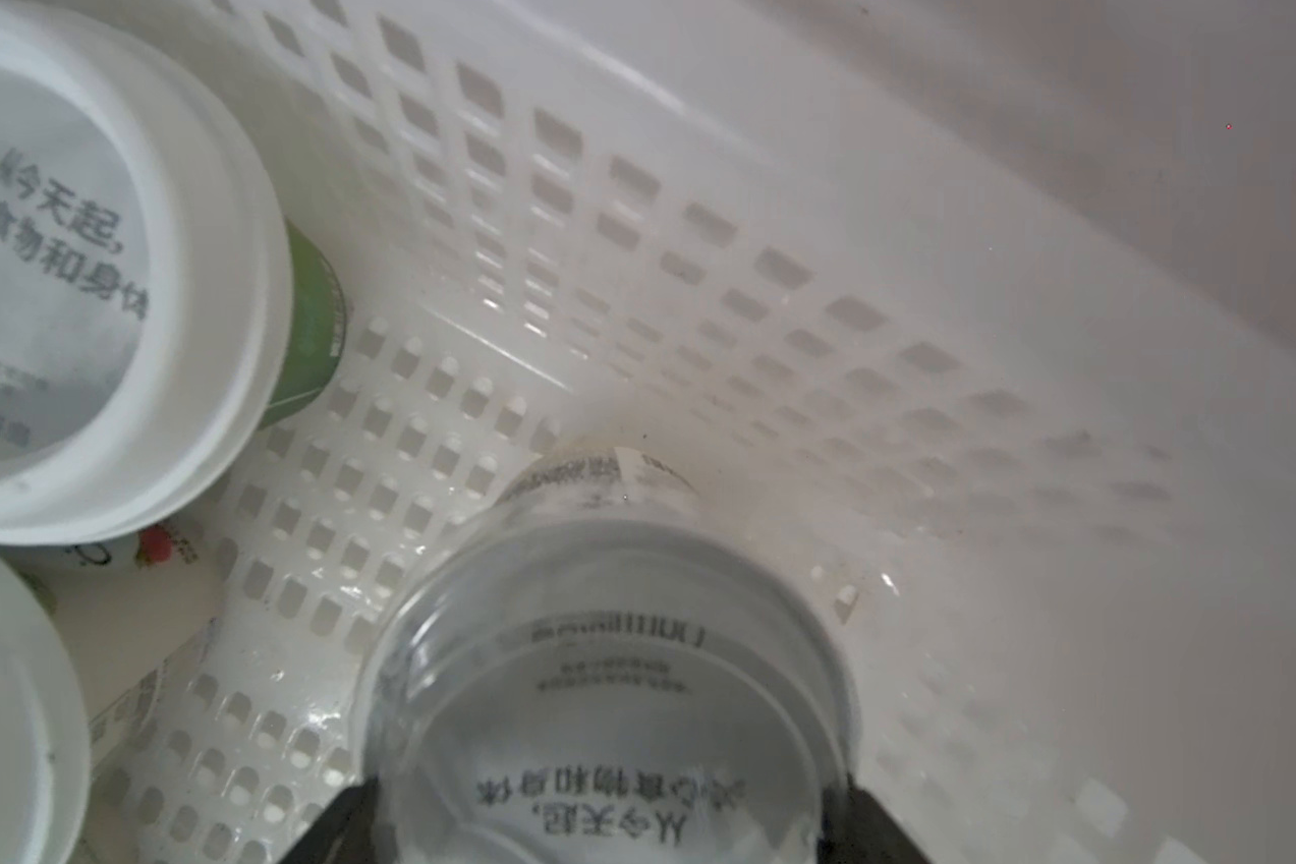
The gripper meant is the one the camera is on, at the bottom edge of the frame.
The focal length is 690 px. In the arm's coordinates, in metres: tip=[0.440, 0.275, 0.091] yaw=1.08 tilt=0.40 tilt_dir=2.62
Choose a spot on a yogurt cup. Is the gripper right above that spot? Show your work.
Yogurt cup: at (602, 676)
Going straight down, the gripper lands at: (593, 825)
Error right in the image ≈ 0.000 m
Error up in the image ≈ 0.025 m
Image right, in the arm's axes = (cos(yaw), sin(yaw)) = (cos(1.08), sin(1.08)) = (0.471, 0.882)
Image up, in the arm's axes = (-sin(yaw), cos(yaw)) = (-0.882, 0.471)
Move = error right * image right + error up * image up = 0.000 * (0.471, 0.882) + 0.025 * (-0.882, 0.471) = (-0.022, 0.012) m
Target = tip + move = (0.440, 0.275) + (-0.022, 0.012) = (0.418, 0.287) m
Length of the move = sqrt((-0.022)^2 + 0.012^2) = 0.025 m
Lined up (within 0.02 m)? 0.025 >= 0.02, so no
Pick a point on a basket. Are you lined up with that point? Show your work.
Basket: at (721, 252)
Going straight down, the gripper lands at: (593, 825)
Error right in the image ≈ 0.017 m
Error up in the image ≈ 0.074 m
Image right, in the arm's axes = (cos(yaw), sin(yaw)) = (cos(1.08), sin(1.08)) = (0.471, 0.882)
Image up, in the arm's axes = (-sin(yaw), cos(yaw)) = (-0.882, 0.471)
Move = error right * image right + error up * image up = 0.017 * (0.471, 0.882) + 0.074 * (-0.882, 0.471) = (-0.057, 0.050) m
Target = tip + move = (0.440, 0.275) + (-0.057, 0.050) = (0.383, 0.325) m
Length of the move = sqrt((-0.057)^2 + 0.050^2) = 0.076 m
Lined up (within 0.02 m)? 0.076 >= 0.02, so no
